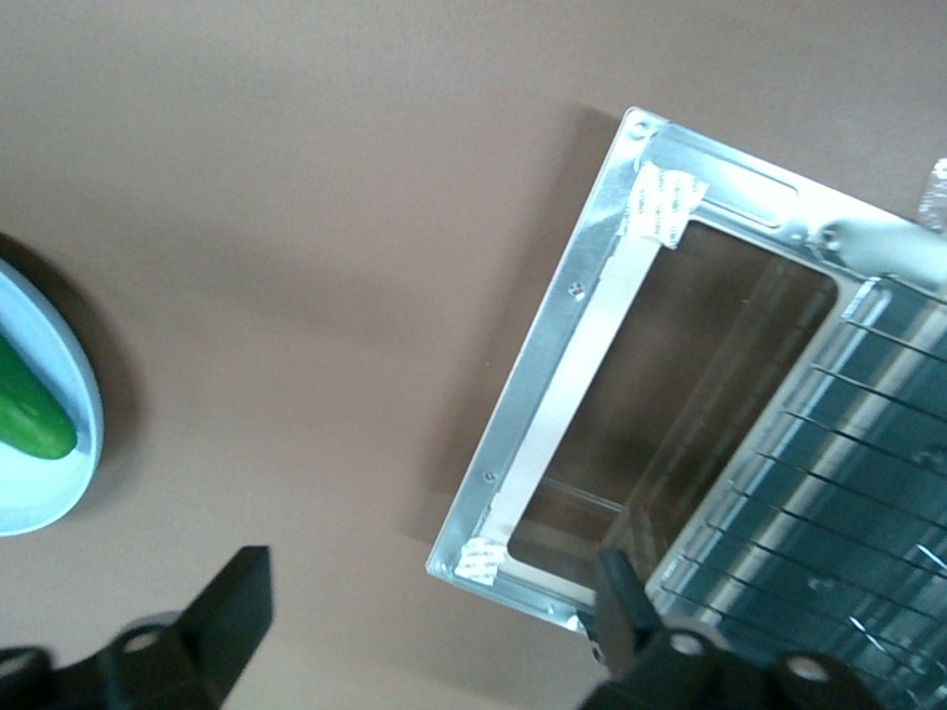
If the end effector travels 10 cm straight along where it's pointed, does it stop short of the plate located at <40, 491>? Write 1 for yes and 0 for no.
1
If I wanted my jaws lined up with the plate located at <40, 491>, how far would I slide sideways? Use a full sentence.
The side-to-side move that centers the gripper on the plate located at <40, 491> is 12 in to the left.
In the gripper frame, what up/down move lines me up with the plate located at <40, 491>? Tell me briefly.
Go 3 in down.
